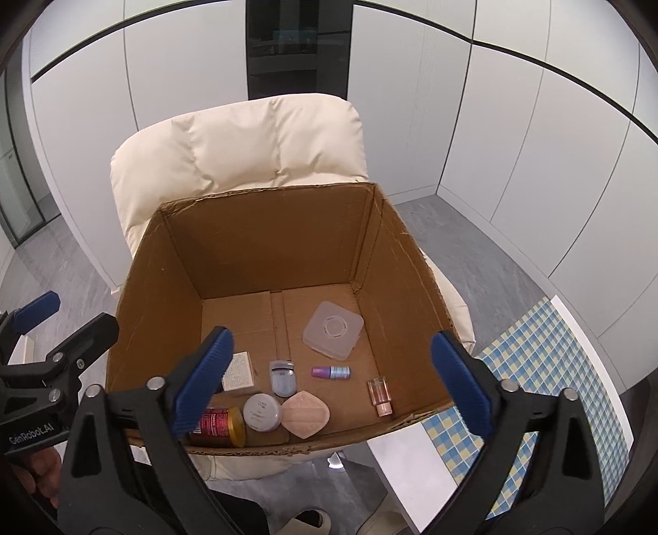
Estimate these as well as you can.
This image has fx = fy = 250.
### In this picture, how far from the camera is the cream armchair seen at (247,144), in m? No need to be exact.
0.43 m

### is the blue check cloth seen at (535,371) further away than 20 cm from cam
Yes

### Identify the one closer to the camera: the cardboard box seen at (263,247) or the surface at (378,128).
The cardboard box seen at (263,247)

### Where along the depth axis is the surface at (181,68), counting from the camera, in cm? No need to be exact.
48 cm

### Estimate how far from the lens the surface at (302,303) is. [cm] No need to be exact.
44 cm

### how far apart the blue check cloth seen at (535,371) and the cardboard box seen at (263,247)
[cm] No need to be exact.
52 cm

